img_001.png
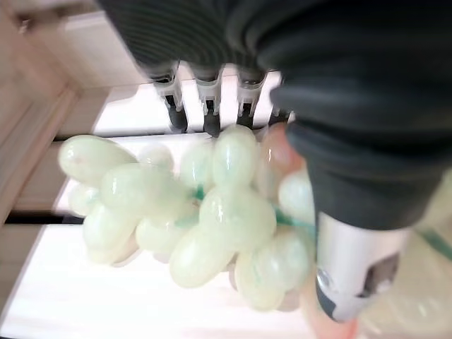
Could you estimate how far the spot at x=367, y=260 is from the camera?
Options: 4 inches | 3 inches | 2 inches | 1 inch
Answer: 3 inches
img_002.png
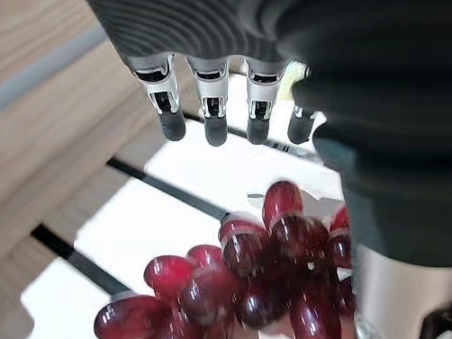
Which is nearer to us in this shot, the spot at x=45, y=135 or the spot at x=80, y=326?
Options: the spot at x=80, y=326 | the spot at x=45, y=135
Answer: the spot at x=80, y=326
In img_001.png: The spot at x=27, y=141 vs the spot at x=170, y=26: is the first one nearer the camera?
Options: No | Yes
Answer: No
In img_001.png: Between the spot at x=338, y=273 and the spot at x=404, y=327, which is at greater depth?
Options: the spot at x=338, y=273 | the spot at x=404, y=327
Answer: the spot at x=404, y=327
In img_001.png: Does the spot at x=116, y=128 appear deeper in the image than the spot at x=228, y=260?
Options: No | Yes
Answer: Yes
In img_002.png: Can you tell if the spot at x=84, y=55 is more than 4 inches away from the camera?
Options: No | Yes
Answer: Yes
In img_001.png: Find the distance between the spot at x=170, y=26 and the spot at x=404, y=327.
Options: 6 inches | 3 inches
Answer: 6 inches
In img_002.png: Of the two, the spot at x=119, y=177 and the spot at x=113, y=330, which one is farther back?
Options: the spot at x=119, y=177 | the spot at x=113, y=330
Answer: the spot at x=119, y=177
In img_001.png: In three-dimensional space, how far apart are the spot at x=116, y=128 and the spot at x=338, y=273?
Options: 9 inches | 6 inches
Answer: 9 inches
